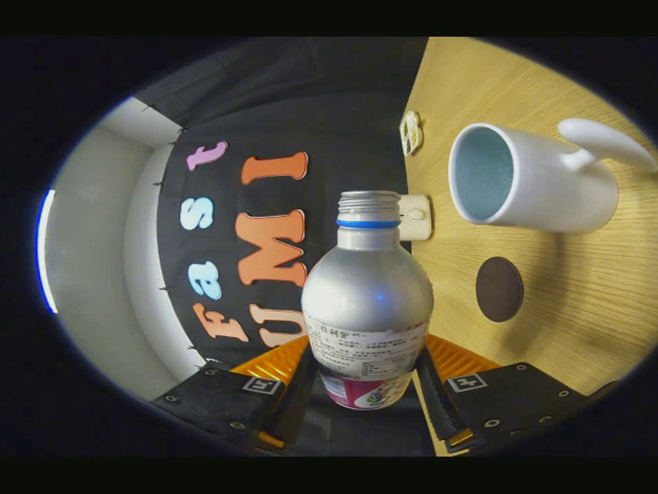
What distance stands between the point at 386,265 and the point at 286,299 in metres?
0.858

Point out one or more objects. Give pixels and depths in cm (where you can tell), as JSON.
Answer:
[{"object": "wooden table", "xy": [571, 322]}, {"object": "white cup", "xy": [530, 178]}, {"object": "round dark brown coaster", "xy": [499, 289]}, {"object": "small white block", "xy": [416, 217], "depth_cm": 41.8}, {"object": "silver bottle", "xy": [366, 295], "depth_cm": 8.4}]

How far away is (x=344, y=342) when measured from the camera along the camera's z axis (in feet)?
0.288

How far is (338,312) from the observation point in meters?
0.086

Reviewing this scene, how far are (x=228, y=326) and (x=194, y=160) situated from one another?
2.968 feet

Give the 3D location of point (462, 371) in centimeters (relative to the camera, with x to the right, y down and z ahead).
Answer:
(5.8, 6.5, 7.3)

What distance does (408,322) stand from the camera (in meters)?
0.084

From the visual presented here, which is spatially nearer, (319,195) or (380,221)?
(380,221)

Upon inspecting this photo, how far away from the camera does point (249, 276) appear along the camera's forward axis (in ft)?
2.920

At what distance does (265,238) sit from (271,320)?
404 millimetres

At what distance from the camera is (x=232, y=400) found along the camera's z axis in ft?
0.192

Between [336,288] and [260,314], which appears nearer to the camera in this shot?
[336,288]

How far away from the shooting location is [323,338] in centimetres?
9.5

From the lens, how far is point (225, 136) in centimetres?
79.7

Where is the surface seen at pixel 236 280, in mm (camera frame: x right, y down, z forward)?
(-401, 161, 903)

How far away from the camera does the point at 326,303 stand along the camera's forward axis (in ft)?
0.295

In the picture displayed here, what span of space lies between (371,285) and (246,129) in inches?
38.59

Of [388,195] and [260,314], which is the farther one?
[260,314]
